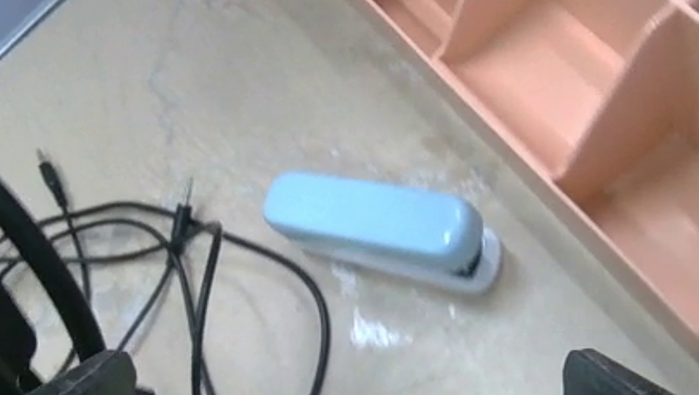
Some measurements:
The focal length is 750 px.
Where along the depth axis is point (684,273), counting from the camera in mm?
298 millimetres
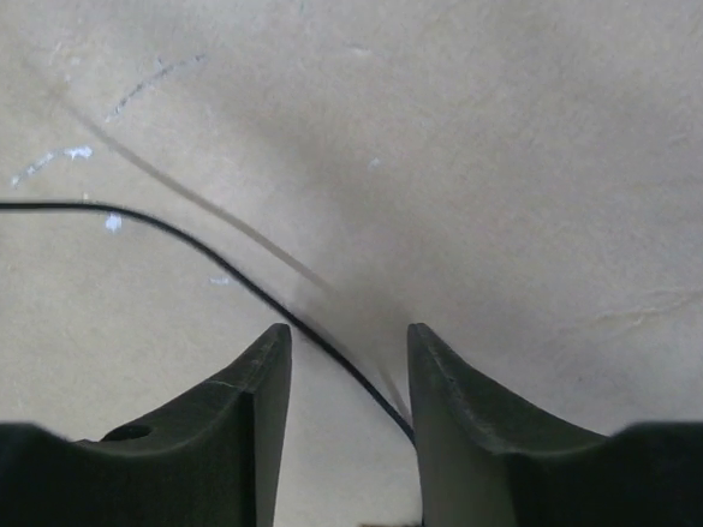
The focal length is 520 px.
Where along the depth axis is point (555,377), counting from the camera in mm?
150 millimetres
